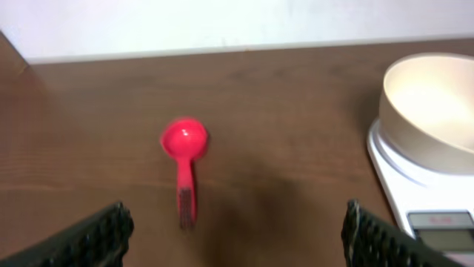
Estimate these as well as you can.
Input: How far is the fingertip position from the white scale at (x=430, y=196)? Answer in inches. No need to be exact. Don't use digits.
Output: Eleven inches.
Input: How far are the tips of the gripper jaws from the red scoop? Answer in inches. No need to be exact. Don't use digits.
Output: Eleven inches.
